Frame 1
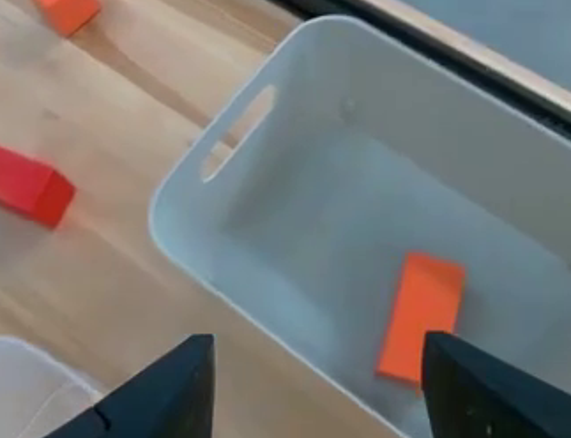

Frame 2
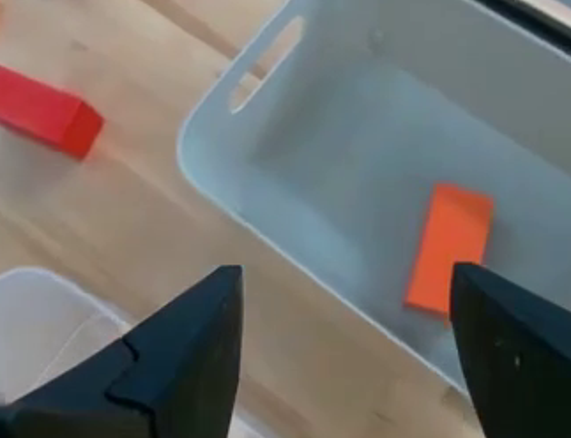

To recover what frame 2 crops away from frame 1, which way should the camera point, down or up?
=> up
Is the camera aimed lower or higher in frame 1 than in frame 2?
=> higher
